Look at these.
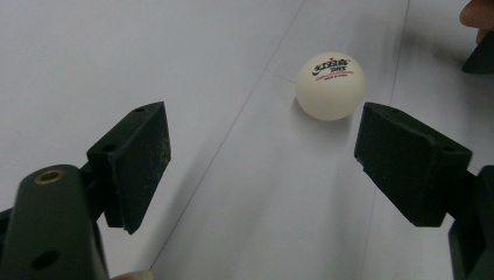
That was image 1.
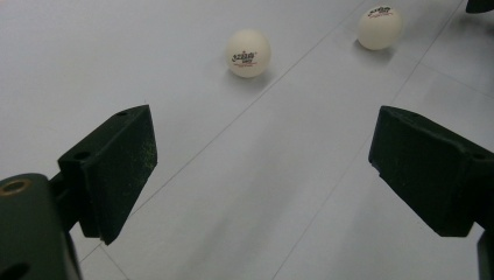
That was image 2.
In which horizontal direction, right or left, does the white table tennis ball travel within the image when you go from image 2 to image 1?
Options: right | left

right

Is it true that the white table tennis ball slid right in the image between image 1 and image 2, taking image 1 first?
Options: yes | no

no

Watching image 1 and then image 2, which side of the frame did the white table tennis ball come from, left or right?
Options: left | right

right

